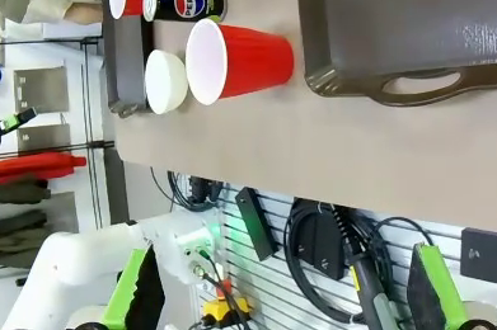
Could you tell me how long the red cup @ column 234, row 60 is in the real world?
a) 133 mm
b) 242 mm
a
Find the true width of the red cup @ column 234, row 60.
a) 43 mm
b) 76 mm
b
